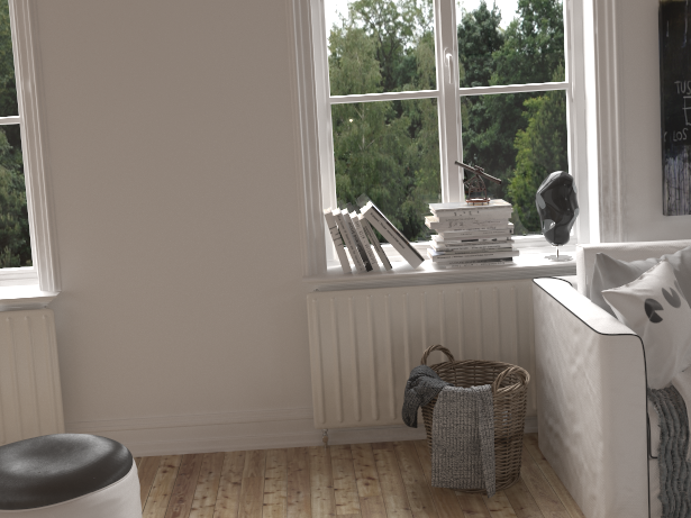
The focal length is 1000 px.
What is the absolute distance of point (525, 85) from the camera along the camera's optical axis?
393 centimetres

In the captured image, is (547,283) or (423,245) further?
(423,245)

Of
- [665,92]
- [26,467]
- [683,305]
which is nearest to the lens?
[26,467]

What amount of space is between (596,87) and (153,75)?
1.67 meters

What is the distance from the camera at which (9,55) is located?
3.82 metres

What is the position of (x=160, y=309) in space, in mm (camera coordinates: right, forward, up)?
(-712, 3814, -194)

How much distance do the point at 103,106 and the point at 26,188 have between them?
52 cm

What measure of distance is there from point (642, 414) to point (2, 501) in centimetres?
177

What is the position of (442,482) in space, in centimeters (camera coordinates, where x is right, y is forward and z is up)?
(32, 338, -74)

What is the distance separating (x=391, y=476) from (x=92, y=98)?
1.76 metres

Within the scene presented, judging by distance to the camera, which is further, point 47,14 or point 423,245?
point 423,245

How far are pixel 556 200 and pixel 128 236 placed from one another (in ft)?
5.31

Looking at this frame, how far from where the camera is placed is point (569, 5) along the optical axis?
3.89 metres

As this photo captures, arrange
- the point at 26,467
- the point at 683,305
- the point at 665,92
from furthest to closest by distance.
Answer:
the point at 665,92 → the point at 683,305 → the point at 26,467

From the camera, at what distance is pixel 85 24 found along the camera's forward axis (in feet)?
11.9

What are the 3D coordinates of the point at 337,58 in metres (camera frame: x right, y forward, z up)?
(-0.03, 3.89, 0.79)

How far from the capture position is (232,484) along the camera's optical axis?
11.7ft

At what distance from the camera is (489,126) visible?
3.97m

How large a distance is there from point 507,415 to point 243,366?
1031 millimetres

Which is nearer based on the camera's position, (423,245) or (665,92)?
(665,92)

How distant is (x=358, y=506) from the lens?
335 cm

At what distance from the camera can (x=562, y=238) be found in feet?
12.5

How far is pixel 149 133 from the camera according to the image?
146 inches
